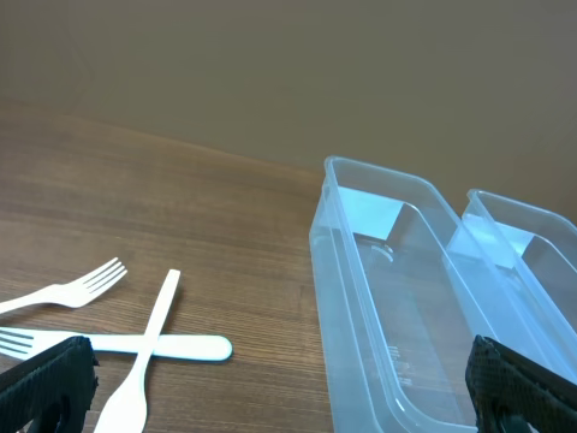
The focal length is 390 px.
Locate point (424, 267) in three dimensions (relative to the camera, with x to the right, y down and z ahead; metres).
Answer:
(0.154, 0.058, 0.442)

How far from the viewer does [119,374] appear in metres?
0.261

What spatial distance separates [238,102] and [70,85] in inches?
9.41

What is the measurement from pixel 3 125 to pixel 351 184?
1.459 ft

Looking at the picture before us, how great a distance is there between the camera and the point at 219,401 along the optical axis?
265 mm

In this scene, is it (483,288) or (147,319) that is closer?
(147,319)

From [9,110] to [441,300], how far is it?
1.974 feet

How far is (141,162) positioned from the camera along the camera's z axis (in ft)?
1.663

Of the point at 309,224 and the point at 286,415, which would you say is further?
the point at 309,224

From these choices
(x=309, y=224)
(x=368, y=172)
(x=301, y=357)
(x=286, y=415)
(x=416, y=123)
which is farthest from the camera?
(x=416, y=123)

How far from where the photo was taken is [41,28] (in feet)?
1.655

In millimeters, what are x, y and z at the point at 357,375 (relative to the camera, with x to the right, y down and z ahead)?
(43, 100, 245)

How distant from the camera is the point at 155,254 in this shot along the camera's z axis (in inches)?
14.54

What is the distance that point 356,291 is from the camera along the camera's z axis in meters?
0.261

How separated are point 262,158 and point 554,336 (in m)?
0.443

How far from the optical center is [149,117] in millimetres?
576

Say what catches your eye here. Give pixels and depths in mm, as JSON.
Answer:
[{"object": "forks", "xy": [201, 348], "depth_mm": 288}]

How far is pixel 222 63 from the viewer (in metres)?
0.537
